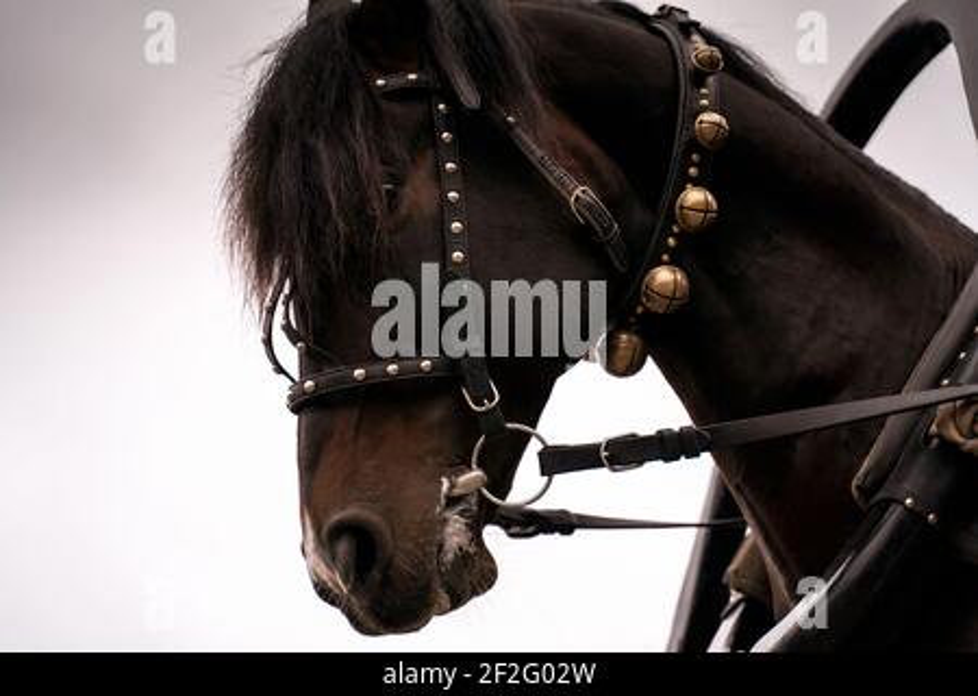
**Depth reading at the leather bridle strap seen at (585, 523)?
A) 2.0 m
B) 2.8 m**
A) 2.0 m

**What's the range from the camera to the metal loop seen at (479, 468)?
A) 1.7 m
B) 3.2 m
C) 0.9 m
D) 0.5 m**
A) 1.7 m

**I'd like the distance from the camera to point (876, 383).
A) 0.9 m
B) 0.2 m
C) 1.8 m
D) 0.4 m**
C) 1.8 m

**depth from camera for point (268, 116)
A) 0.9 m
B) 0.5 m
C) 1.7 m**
C) 1.7 m

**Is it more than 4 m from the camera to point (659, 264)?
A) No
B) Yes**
A) No

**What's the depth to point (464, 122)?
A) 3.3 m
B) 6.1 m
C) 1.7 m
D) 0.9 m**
C) 1.7 m

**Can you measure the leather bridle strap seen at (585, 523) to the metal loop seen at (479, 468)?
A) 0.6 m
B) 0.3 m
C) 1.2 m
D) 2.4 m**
B) 0.3 m

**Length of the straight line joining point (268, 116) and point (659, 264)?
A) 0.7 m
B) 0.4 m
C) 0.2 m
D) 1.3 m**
B) 0.4 m

